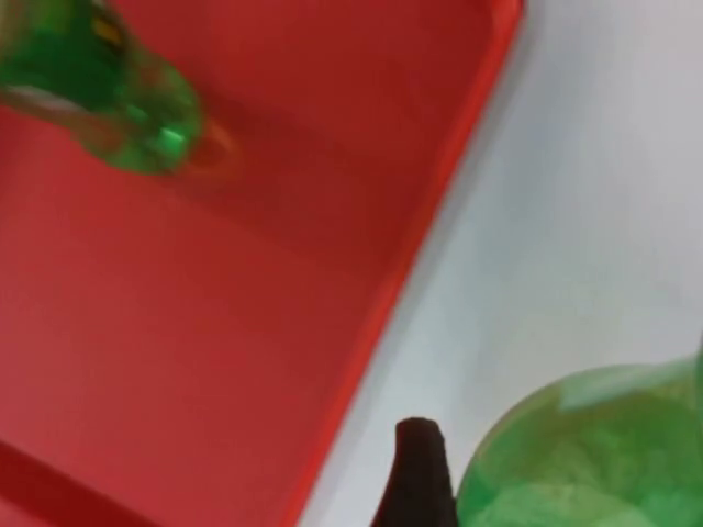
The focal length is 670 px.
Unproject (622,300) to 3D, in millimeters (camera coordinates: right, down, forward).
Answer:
(136, 9, 337)

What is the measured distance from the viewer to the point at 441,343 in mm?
346

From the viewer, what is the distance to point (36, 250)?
373 millimetres

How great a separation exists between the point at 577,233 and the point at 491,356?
3.00 inches

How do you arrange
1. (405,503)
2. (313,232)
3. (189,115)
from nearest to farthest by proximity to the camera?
(405,503) → (189,115) → (313,232)

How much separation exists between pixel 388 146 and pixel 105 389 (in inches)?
7.84

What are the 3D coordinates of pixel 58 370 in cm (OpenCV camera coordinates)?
(-15.8, 4.8, 36.7)

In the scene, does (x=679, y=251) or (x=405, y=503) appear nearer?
(x=405, y=503)

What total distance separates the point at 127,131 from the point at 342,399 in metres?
0.166

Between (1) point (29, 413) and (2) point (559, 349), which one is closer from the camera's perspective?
(2) point (559, 349)

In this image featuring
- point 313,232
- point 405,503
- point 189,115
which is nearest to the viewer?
point 405,503

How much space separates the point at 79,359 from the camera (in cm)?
36.6

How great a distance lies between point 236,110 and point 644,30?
0.706ft

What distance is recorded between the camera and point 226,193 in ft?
1.187

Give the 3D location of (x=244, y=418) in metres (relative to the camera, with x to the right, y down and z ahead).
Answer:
(-0.056, 0.072, 0.353)

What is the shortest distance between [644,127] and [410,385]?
17.7 cm

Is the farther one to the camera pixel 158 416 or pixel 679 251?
pixel 158 416

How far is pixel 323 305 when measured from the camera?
0.352m

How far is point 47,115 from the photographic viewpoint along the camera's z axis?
284 mm

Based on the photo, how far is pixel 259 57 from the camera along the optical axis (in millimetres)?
364

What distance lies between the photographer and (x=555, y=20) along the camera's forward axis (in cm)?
35.0

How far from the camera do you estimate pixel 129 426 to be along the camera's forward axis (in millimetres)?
360

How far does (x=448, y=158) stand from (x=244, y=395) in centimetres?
16.4
